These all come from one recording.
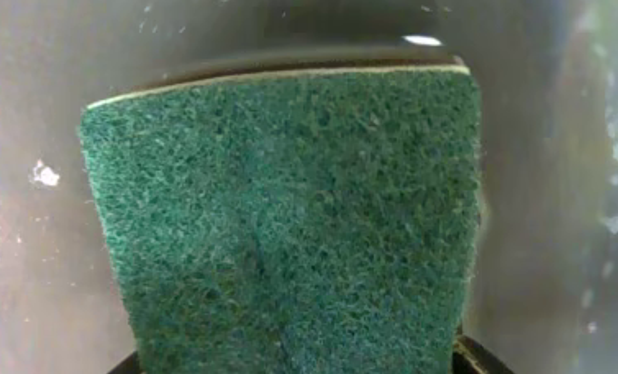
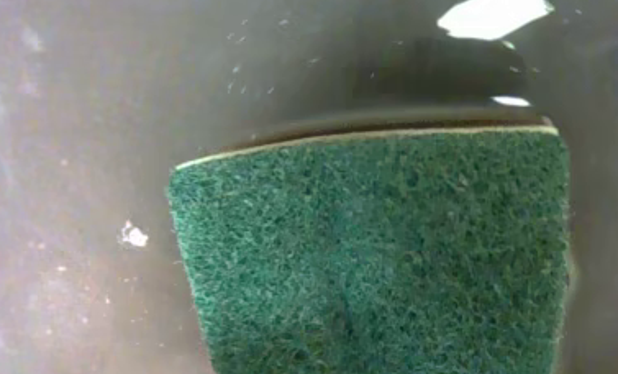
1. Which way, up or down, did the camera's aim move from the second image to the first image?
down
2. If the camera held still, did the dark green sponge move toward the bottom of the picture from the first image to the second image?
yes
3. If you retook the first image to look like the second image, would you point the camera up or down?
up
